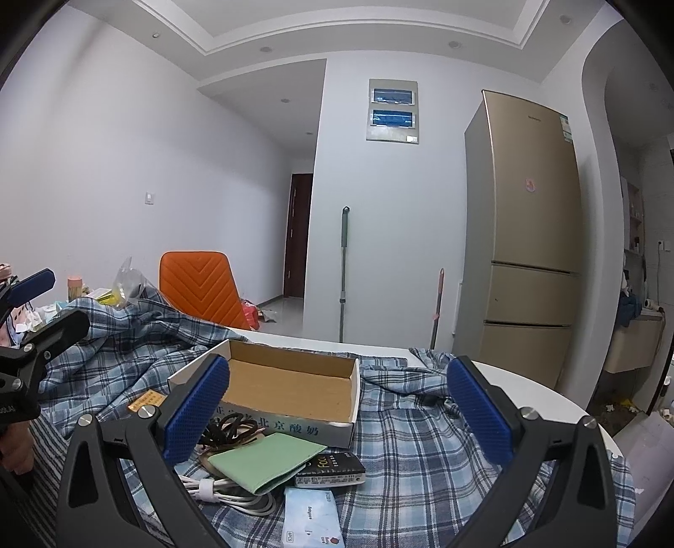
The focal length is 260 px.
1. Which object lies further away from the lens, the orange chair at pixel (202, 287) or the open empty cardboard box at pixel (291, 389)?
orange chair
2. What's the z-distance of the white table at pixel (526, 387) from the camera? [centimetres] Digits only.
37.3
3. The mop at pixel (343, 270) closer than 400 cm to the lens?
yes
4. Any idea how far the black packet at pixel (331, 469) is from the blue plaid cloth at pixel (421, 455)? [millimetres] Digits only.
119
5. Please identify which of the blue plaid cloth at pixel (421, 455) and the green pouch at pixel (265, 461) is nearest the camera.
green pouch
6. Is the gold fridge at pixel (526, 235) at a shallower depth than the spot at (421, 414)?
no
